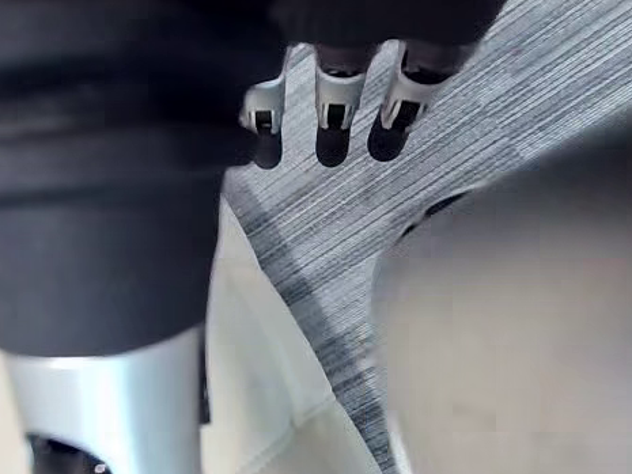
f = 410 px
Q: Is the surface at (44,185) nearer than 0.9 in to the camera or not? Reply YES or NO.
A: NO
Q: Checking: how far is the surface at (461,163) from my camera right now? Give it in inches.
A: 24.6 in
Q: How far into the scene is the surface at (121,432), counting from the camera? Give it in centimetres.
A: 4.8 cm
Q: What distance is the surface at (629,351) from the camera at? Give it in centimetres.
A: 4.1 cm
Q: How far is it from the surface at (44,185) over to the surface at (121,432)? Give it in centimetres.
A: 3.1 cm
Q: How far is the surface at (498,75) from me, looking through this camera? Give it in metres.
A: 0.642 m
